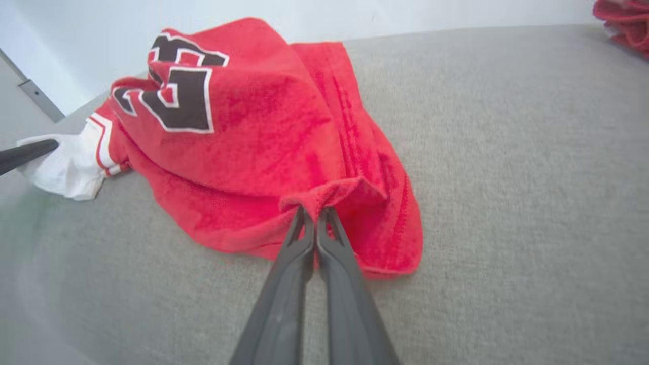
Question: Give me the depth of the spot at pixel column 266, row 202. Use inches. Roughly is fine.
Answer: 7 inches.

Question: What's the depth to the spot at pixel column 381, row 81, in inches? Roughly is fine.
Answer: 10 inches.

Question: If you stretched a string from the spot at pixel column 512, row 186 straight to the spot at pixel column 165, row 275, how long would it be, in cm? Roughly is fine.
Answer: 23 centimetres.

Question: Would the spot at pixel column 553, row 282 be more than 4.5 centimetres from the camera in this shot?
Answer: Yes.

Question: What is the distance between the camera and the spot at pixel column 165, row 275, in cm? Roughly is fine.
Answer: 17 centimetres.

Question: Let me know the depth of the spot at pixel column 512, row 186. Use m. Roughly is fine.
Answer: 0.14 metres.

